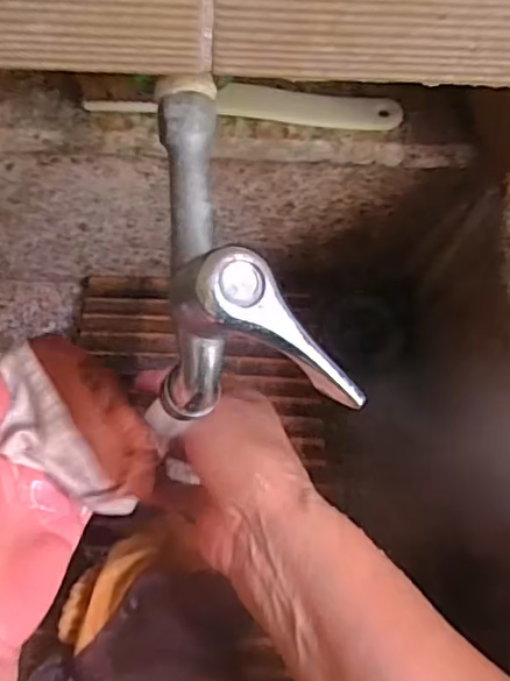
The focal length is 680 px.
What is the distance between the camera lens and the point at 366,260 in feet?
1.769

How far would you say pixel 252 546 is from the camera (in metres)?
0.291

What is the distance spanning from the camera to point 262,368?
489 mm

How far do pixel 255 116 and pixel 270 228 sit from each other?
118 mm

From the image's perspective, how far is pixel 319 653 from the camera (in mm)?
266

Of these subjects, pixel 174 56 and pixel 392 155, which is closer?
pixel 174 56

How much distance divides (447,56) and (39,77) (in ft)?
0.740

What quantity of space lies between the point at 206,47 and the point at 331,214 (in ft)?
0.783

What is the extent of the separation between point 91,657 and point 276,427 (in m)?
0.161

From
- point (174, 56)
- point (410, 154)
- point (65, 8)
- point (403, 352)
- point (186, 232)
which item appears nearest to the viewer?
point (65, 8)

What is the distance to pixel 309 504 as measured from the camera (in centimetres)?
29.0

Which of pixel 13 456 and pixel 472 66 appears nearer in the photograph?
pixel 472 66

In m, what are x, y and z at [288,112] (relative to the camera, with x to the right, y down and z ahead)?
(0.017, -0.120, 0.355)

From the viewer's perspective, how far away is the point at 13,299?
21.39 inches

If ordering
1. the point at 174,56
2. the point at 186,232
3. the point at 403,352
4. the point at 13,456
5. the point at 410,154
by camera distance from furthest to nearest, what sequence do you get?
1. the point at 403,352
2. the point at 410,154
3. the point at 13,456
4. the point at 186,232
5. the point at 174,56

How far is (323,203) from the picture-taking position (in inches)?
17.05

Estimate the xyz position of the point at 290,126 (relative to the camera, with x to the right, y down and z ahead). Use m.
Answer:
(0.019, -0.113, 0.354)

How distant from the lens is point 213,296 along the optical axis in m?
0.209

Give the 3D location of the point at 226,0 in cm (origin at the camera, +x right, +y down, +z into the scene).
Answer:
(-0.8, -10.1, 19.8)

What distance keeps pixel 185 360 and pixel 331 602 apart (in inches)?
4.36

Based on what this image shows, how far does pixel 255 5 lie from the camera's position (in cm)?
19.8

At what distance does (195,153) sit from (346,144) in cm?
12.6

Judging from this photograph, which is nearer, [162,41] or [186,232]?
[162,41]
